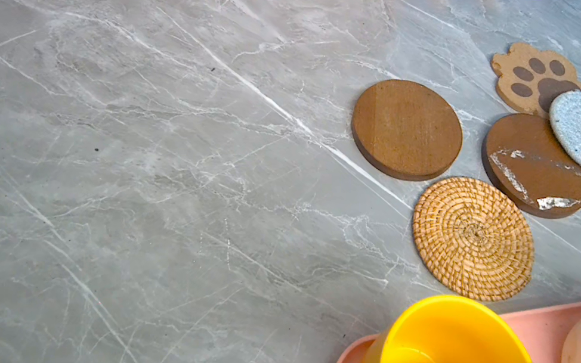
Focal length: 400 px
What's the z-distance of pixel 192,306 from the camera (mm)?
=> 303
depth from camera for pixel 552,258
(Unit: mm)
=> 325
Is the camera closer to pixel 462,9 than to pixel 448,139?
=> no
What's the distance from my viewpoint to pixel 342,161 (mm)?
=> 365
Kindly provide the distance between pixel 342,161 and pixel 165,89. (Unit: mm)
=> 180
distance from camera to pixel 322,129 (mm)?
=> 382
